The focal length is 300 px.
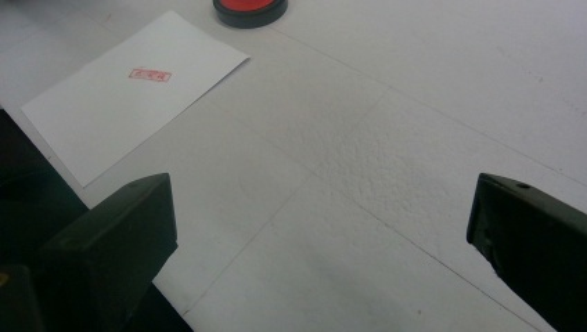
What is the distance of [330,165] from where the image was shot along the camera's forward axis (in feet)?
0.63

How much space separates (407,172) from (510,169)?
6.2 cm

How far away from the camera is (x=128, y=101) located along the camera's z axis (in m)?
0.23

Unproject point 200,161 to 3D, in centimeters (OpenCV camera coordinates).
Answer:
(-6.2, -0.3, 20.1)

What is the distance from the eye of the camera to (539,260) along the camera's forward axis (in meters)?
0.07

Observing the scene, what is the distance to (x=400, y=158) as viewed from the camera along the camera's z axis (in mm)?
192

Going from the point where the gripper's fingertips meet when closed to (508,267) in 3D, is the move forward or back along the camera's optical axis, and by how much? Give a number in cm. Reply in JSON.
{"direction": "back", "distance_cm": 3.5}

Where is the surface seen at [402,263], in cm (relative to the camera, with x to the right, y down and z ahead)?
(5.8, 5.2, 16.0)

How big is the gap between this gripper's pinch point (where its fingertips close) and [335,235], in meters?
0.07

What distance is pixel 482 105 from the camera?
8.18 inches

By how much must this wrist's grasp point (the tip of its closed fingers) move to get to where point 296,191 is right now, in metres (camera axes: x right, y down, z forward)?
(-0.006, 0.010, 0.073)

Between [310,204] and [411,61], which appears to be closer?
[310,204]

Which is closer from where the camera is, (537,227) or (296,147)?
(537,227)

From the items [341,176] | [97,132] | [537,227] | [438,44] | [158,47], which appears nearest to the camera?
[537,227]

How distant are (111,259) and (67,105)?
0.760 ft

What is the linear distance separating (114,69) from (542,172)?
1.051 ft

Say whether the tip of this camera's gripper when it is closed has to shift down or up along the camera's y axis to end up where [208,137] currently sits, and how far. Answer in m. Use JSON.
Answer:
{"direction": "up", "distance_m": 0.026}

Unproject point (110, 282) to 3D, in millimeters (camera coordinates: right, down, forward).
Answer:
(-38, 24, 62)

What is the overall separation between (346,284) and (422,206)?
0.06 m

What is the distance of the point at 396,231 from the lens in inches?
6.64

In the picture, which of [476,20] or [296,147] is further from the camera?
[476,20]

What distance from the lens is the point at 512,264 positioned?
7.6 cm

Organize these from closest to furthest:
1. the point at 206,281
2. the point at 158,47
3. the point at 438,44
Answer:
the point at 206,281 → the point at 438,44 → the point at 158,47

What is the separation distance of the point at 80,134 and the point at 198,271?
142 mm

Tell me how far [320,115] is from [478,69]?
12.6cm

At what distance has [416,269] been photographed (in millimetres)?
158

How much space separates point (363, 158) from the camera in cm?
19.3
